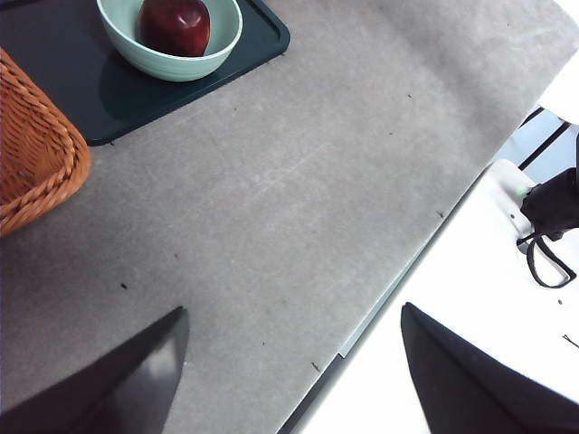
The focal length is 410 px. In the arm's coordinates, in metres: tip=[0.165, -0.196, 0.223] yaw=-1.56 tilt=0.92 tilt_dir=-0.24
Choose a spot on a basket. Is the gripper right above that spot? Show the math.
Basket: pixel (32, 154)
Going straight down, the gripper lands at: (209, 396)
Error right in the image ~ -0.143 m
Error up in the image ~ 0.146 m
Image right, in the arm's axes = (cos(yaw), sin(yaw)) = (cos(-1.56), sin(-1.56)) = (0.011, -1.000)
Image up, in the arm's axes = (-sin(yaw), cos(yaw)) = (1.000, 0.011)
Move = error right * image right + error up * image up = -0.143 * (0.011, -1.000) + 0.146 * (1.000, 0.011) = (0.144, 0.145) m
Goal = tip + move = (0.165, -0.196) + (0.144, 0.145) = (0.309, -0.051) m
Distance to move = sqrt(0.144**2 + 0.145**2) = 0.204 m
Lined up (within 0.02 m)? 0.204 >= 0.02, so no
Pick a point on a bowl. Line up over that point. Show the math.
Bowl: pixel (194, 66)
Going straight down, the gripper lands at: (209, 396)
Error right in the image ~ -0.046 m
Error up in the image ~ 0.247 m
Image right, in the arm's axes = (cos(yaw), sin(yaw)) = (cos(-1.56), sin(-1.56)) = (0.011, -1.000)
Image up, in the arm's axes = (-sin(yaw), cos(yaw)) = (1.000, 0.011)
Move = error right * image right + error up * image up = -0.046 * (0.011, -1.000) + 0.247 * (1.000, 0.011) = (0.246, 0.049) m
Goal = tip + move = (0.165, -0.196) + (0.246, 0.049) = (0.411, -0.147) m
Distance to move = sqrt(0.246**2 + 0.049**2) = 0.251 m
Lined up to begin with (within 0.02 m)? 0.251 >= 0.02, so no
